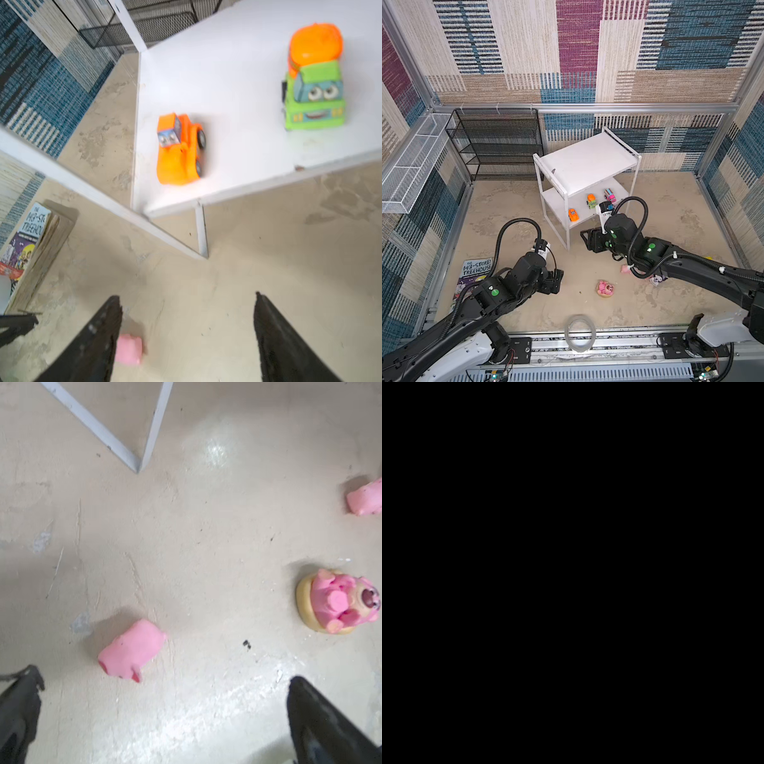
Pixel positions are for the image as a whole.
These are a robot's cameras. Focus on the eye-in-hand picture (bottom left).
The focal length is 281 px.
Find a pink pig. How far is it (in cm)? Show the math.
Location: (131, 649)
Edge pixels: (114, 639), (149, 660)
Apparent size = √((149 - 114)² + (660 - 639)²) = 41 px
True size ≈ 2.8 cm
Distance = focal length · true size / apparent size = 281 · 2.8 / 41 = 19.2 cm
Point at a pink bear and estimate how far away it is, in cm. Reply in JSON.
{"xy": [338, 601], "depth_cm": 22.9}
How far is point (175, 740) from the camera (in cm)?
20.9
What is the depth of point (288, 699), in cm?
9.4
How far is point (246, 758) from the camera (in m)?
0.22
